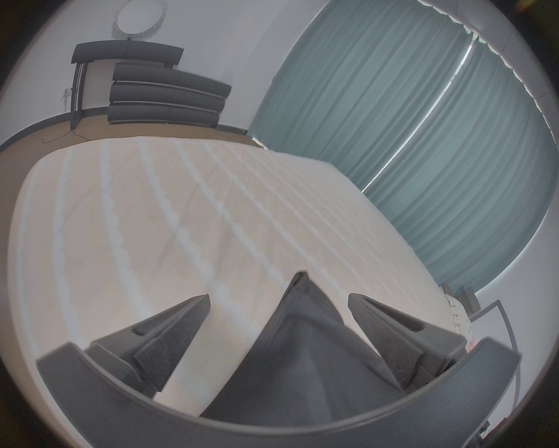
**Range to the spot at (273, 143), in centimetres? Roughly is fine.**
175 centimetres

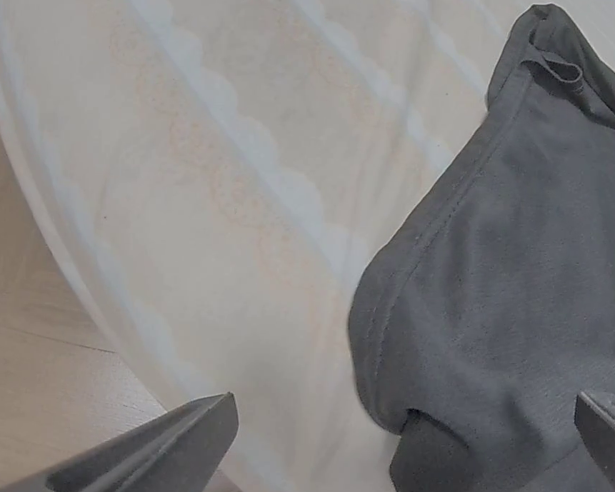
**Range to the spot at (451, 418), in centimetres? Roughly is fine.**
12 centimetres

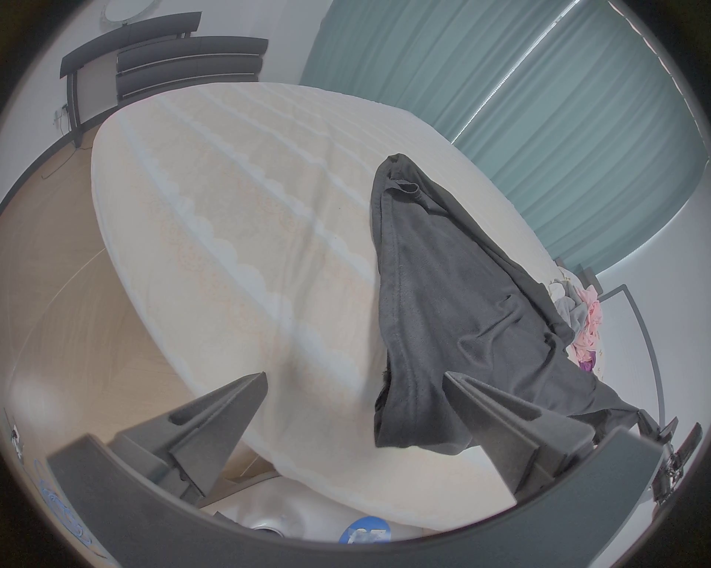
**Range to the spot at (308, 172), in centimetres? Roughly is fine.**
19 centimetres

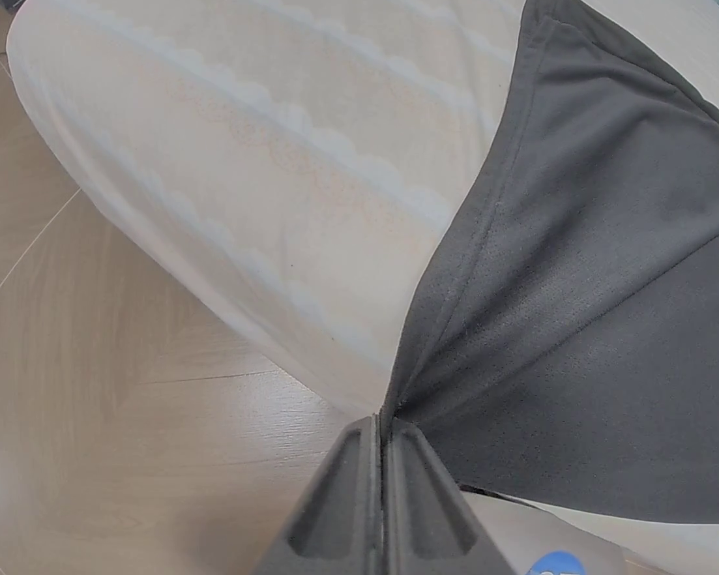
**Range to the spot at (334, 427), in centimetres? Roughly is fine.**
54 centimetres

